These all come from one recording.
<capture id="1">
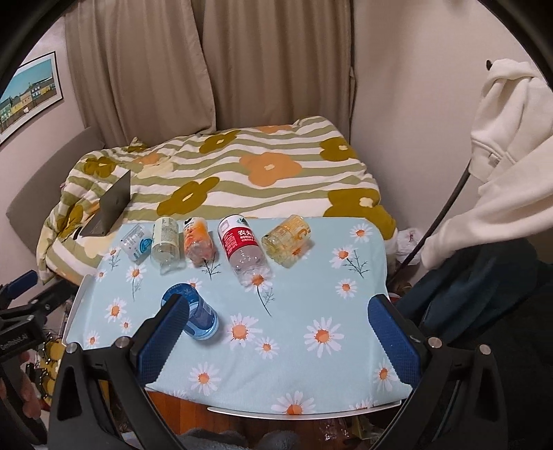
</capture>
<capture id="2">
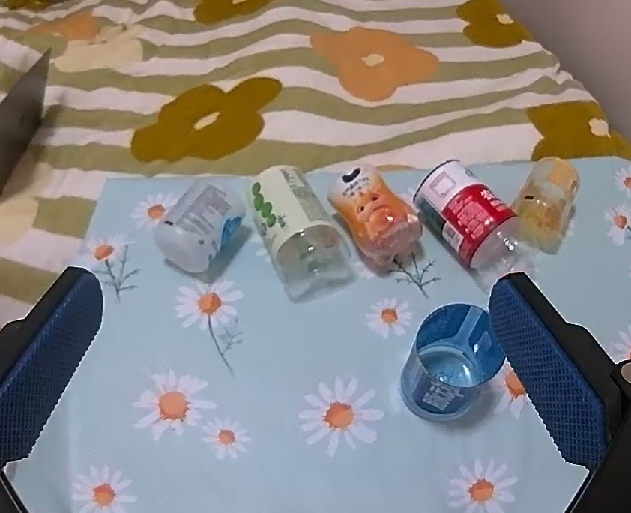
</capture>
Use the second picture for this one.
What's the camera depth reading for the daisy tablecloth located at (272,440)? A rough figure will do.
35 centimeters.
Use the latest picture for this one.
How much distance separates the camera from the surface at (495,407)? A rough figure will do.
36 centimeters.
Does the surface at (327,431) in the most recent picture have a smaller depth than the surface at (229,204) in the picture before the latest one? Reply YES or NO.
YES.
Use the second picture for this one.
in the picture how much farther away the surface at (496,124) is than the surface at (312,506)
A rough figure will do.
39 centimeters.
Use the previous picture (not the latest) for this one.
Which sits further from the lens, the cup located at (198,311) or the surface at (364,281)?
The surface at (364,281).
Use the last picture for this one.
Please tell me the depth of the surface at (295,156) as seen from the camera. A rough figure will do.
76 centimeters.
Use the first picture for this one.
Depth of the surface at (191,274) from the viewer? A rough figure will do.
40 centimeters.
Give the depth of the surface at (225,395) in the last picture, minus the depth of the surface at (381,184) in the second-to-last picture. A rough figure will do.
-68 centimeters.
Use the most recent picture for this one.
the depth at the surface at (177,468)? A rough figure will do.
33 centimeters.
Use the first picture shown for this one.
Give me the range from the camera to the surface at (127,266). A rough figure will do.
42 centimeters.
